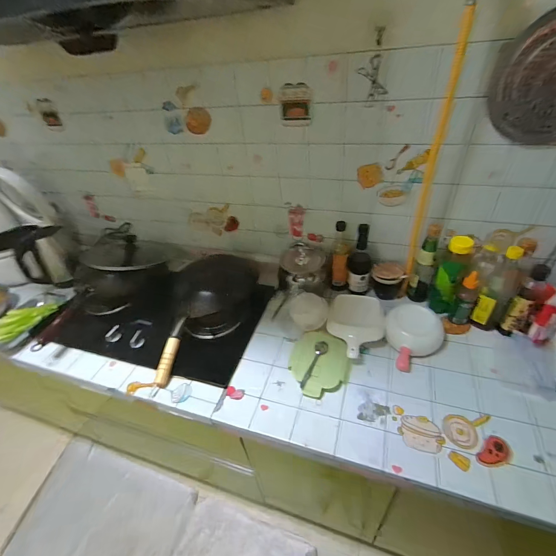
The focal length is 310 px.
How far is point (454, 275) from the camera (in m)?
0.828
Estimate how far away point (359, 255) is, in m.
0.923
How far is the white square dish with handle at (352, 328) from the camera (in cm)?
86.1
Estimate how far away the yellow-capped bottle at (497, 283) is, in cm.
81.4
